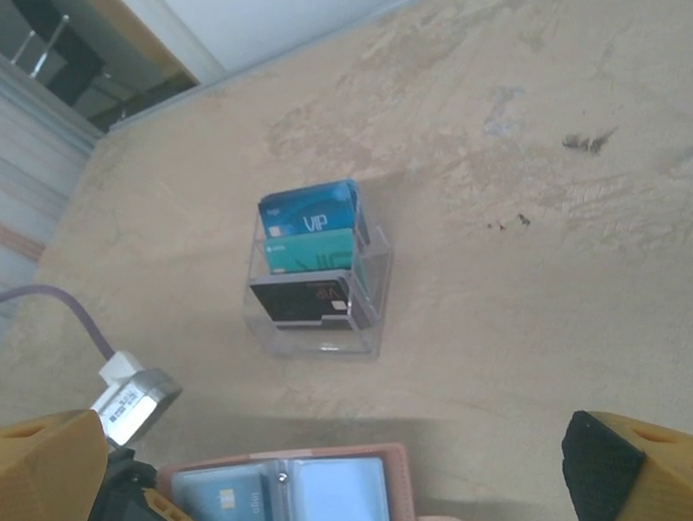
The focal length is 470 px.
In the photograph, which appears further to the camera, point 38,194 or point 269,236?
point 38,194

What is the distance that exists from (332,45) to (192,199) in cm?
26.8

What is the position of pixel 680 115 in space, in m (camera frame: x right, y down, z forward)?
(0.230, -0.100, 0.326)

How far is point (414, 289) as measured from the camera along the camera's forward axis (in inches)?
14.37

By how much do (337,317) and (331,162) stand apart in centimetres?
21.4

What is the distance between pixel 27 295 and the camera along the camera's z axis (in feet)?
2.307

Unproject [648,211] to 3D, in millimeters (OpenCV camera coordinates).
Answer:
(196, -32, 306)

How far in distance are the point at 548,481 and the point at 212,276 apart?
0.366 meters

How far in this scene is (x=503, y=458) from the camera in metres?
0.279

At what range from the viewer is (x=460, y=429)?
299 millimetres

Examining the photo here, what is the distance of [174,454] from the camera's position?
1.333 ft

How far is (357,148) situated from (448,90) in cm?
10.3

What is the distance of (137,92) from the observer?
2.817 m

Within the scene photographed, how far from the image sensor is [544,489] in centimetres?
26.1

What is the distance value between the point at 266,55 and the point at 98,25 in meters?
2.188

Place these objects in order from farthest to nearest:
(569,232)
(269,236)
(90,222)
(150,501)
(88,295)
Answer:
(90,222) → (88,295) → (269,236) → (569,232) → (150,501)

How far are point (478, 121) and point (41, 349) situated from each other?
23.95 inches

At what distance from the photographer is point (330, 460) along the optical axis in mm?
274

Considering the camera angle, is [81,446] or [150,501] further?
[150,501]

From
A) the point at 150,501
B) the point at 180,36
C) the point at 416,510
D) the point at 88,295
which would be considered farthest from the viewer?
the point at 180,36

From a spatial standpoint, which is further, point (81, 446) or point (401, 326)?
point (401, 326)

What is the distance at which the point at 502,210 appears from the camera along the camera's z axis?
360mm

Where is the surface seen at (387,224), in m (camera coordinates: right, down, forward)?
(0.036, -0.032, 0.411)
